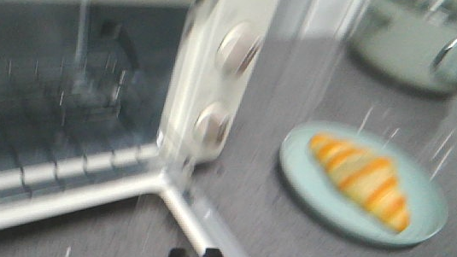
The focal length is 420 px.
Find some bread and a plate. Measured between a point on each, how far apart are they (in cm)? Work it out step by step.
Bread: at (362, 174), depth ≈ 47.8 cm
Plate: at (427, 202), depth ≈ 51.7 cm
Offset across the image ≈ 10.0 cm
Depth offset = 51.7 − 47.8 = 3.9 cm
Total distance = √(offset across the image² + depth offset²) = √(10.0² + 3.9²) = 10.7 cm
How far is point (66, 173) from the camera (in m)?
0.353
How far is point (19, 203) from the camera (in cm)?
31.8
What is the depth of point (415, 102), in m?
0.754
